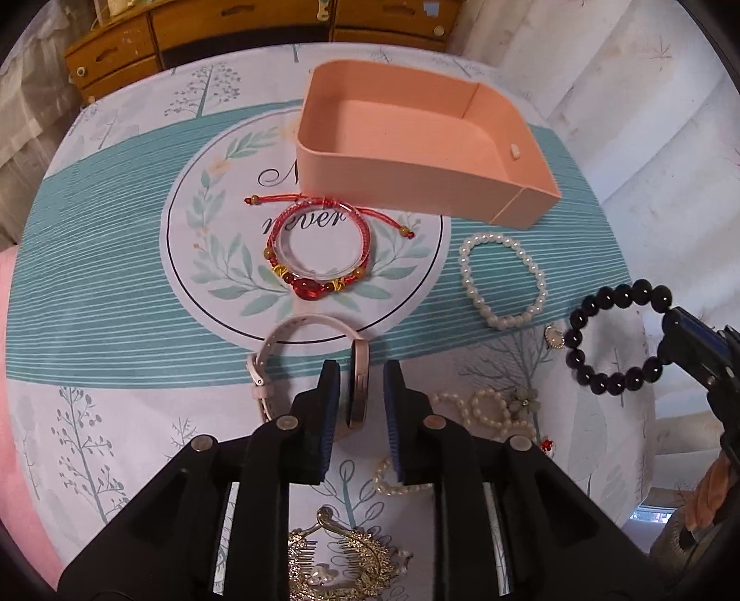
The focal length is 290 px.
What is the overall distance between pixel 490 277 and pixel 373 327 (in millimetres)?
89

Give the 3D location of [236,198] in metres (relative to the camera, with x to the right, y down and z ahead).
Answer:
(-0.085, -0.064, 0.171)

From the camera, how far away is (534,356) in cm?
16.7

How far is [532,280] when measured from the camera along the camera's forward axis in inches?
7.31

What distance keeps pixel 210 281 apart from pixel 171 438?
97 millimetres

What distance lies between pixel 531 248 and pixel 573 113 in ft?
1.269

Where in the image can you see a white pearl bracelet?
(502,277)

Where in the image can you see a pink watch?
(358, 393)

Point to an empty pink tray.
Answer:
(527, 185)

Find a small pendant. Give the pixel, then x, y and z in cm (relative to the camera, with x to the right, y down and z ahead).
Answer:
(554, 340), at (13.8, 3.4, 17.0)

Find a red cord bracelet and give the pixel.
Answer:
(314, 249)

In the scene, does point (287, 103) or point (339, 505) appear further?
point (287, 103)

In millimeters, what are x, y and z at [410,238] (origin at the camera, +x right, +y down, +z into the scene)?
(30, -35, 179)

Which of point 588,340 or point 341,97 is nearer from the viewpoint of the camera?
point 588,340

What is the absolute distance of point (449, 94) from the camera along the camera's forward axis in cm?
20.6

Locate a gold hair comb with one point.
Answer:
(342,564)

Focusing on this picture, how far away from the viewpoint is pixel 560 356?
0.170m

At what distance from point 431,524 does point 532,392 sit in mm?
108

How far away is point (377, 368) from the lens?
151 mm

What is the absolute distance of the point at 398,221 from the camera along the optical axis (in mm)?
182

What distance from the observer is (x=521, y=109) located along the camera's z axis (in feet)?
0.910

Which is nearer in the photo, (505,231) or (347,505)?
(347,505)

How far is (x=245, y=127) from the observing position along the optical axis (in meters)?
0.194
